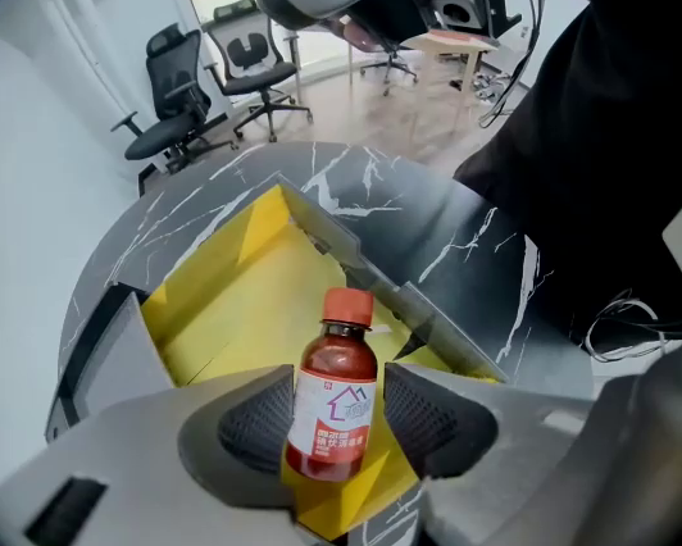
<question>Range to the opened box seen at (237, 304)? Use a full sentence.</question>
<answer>Seen from the camera, the opened box seen at (237, 304) lies at a depth of 143 mm.</answer>
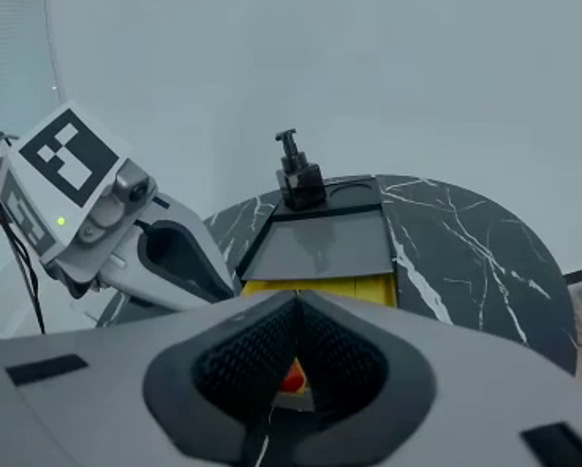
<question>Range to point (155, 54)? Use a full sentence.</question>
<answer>Seen from the camera, point (155, 54) lies at a depth of 649 mm.</answer>
